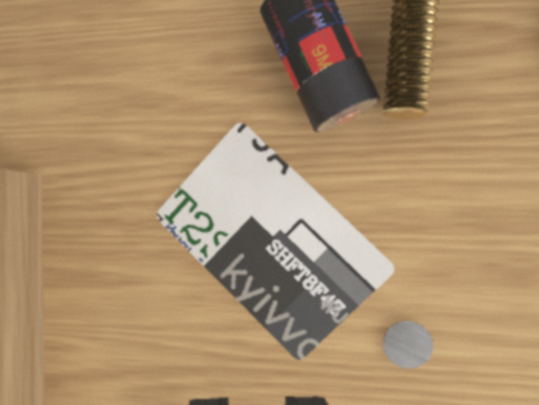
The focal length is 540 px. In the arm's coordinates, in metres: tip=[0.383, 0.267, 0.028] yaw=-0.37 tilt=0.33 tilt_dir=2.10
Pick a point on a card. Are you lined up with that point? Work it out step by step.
Card: pixel (274, 241)
Going straight down, the gripper lands at: (298, 324)
Gap right in the picture: about -0.011 m
Gap up in the picture: about 0.033 m
Picture right, in the arm's axes = (cos(yaw), sin(yaw)) = (cos(-0.37), sin(-0.37)) = (0.932, -0.362)
Picture up, in the arm's axes = (-sin(yaw), cos(yaw)) = (0.362, 0.932)
Move = gap right * picture right + gap up * picture up = -0.011 * (0.932, -0.362) + 0.033 * (0.362, 0.932) = (0.002, 0.035) m
Target = tip + move = (0.383, 0.267) + (0.002, 0.035) = (0.385, 0.302) m
Length of the move = sqrt(0.002^2 + 0.035^2) = 0.035 m
Lined up (within 0.02 m)? 0.035 >= 0.02, so no
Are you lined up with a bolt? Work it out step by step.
Bolt: pixel (413, 27)
Going straight down, the gripper lands at: (298, 324)
Gap right in the picture: about 0.041 m
Gap up in the picture: about 0.108 m
Picture right, in the arm's axes = (cos(yaw), sin(yaw)) = (cos(-0.37), sin(-0.37)) = (0.932, -0.362)
Picture up, in the arm's axes = (-sin(yaw), cos(yaw)) = (0.362, 0.932)
Move = gap right * picture right + gap up * picture up = 0.041 * (0.932, -0.362) + 0.108 * (0.362, 0.932) = (0.077, 0.086) m
Target = tip + move = (0.383, 0.267) + (0.077, 0.086) = (0.460, 0.353) m
Length of the move = sqrt(0.077^2 + 0.086^2) = 0.115 m
Lined up (within 0.02 m)? 0.115 >= 0.02, so no
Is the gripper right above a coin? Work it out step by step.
Coin: pixel (408, 345)
Going straight down, the gripper lands at: (298, 324)
Gap right in the picture: about 0.041 m
Gap up in the picture: about -0.007 m
Picture right, in the arm's axes = (cos(yaw), sin(yaw)) = (cos(-0.37), sin(-0.37)) = (0.932, -0.362)
Picture up, in the arm's axes = (-sin(yaw), cos(yaw)) = (0.362, 0.932)
Move = gap right * picture right + gap up * picture up = 0.041 * (0.932, -0.362) + (-0.007) * (0.362, 0.932) = (0.036, -0.021) m
Target = tip + move = (0.383, 0.267) + (0.036, -0.021) = (0.419, 0.246) m
Length of the move = sqrt(0.036^2 + (-0.021)^2) = 0.042 m
Lined up (within 0.02 m)? 0.042 >= 0.02, so no
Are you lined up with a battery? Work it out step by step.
Battery: pixel (319, 52)
Going straight down, the gripper lands at: (298, 324)
Gap right in the picture: about 0.010 m
Gap up in the picture: about 0.099 m
Picture right, in the arm's axes = (cos(yaw), sin(yaw)) = (cos(-0.37), sin(-0.37)) = (0.932, -0.362)
Picture up, in the arm's axes = (-sin(yaw), cos(yaw)) = (0.362, 0.932)
Move = gap right * picture right + gap up * picture up = 0.010 * (0.932, -0.362) + 0.099 * (0.362, 0.932) = (0.045, 0.089) m
Target = tip + move = (0.383, 0.267) + (0.045, 0.089) = (0.428, 0.356) m
Length of the move = sqrt(0.045^2 + 0.089^2) = 0.100 m
Lined up (within 0.02 m)? 0.100 >= 0.02, so no
